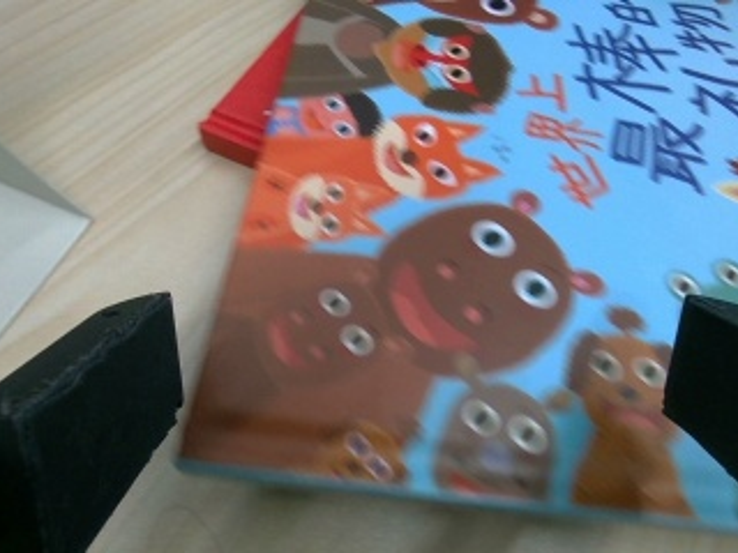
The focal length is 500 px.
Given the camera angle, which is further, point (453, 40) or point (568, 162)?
point (453, 40)

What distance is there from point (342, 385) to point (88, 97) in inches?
5.96

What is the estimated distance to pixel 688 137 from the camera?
14.3cm

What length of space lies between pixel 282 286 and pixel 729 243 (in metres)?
0.107

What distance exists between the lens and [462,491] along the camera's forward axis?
3.48 inches

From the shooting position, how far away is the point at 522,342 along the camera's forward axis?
10.1 centimetres

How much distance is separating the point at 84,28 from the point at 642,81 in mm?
205

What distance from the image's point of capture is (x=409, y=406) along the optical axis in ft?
0.311

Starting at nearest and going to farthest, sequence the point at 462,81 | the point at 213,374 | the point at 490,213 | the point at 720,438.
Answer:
the point at 720,438
the point at 213,374
the point at 490,213
the point at 462,81

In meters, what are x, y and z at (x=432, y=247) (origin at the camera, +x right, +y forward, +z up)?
(0.014, 0.112, 0.006)

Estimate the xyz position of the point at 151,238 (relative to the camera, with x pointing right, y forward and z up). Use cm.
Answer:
(-6.7, 15.5, 1.2)

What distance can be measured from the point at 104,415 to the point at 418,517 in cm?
8.6

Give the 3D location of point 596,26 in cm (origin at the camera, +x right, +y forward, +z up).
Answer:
(7.9, 17.1, 8.7)

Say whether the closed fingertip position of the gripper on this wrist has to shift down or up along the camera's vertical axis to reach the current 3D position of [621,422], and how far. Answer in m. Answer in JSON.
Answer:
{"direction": "down", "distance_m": 0.020}

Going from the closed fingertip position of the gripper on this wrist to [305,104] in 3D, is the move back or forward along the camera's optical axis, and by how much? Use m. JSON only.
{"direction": "forward", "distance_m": 0.029}

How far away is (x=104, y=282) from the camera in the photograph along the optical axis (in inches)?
5.76

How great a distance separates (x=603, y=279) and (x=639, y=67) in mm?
95

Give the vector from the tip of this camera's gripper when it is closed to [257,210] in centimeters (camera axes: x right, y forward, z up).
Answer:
(-3.8, 0.6, 2.3)

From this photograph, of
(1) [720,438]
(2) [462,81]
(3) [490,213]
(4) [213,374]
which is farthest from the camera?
(2) [462,81]

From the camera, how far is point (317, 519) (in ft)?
0.403

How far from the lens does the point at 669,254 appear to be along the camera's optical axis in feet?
0.376

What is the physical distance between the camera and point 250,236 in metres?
0.114

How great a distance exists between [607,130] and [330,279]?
9.4 cm

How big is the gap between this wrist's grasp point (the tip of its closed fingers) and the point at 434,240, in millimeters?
16

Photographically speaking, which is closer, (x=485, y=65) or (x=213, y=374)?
(x=213, y=374)

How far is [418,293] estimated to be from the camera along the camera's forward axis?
0.105 metres
